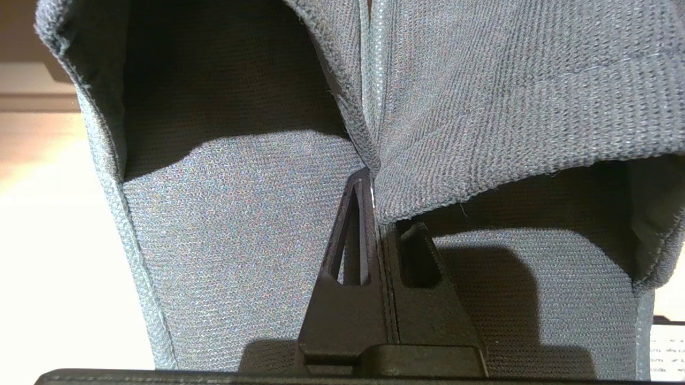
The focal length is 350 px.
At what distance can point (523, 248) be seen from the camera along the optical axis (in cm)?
17.2

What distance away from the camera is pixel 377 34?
0.509 ft

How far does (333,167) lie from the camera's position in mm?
174

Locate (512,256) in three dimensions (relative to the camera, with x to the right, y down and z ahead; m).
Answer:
(0.084, 0.029, 0.172)

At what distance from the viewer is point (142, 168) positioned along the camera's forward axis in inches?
6.70

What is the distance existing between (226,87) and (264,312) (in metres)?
0.111

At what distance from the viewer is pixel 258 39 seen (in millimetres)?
168

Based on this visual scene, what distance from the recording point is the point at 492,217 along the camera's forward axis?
0.559 ft

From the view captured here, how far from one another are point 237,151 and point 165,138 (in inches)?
1.41

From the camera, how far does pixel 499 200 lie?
0.553 ft

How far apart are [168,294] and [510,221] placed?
0.561ft

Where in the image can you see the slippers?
[374,107]

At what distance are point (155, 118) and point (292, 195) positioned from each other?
2.99 inches

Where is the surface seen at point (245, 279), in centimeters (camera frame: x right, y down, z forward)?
(-4.7, 4.0, 16.8)

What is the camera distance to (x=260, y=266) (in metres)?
0.169
